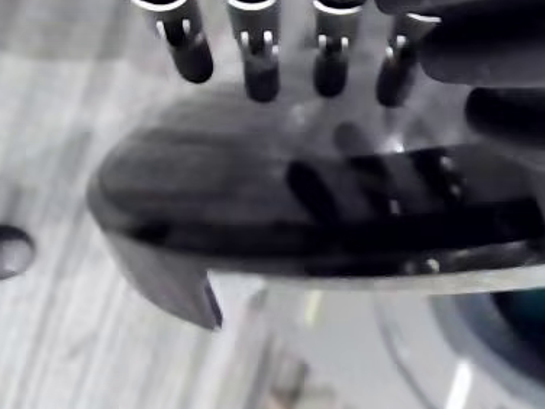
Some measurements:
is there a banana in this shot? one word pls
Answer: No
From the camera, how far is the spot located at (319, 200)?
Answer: Approx. 5.8 inches.
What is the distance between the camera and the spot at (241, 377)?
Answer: Approx. 31.6 inches.
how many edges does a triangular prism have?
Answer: nine edges
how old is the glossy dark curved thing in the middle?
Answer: Can't tell its age from a photo.
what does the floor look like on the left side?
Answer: It's a pale grey surface with darker streaks running through it.
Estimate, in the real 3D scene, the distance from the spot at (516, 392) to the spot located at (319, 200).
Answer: Approx. 13.3 inches.
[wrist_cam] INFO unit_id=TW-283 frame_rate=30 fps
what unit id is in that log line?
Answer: The unit id is TW-283.
